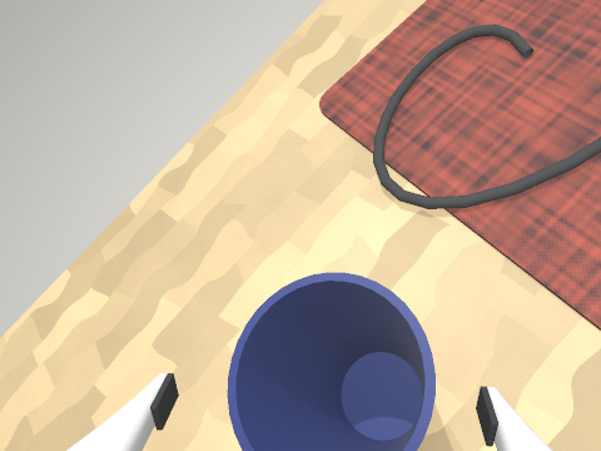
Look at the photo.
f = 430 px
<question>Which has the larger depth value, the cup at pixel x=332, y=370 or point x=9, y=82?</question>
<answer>point x=9, y=82</answer>
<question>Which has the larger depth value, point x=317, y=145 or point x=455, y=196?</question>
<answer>point x=317, y=145</answer>
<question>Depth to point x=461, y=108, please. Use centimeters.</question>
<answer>~26.0 centimetres</answer>
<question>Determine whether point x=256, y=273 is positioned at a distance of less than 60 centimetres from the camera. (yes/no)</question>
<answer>yes</answer>
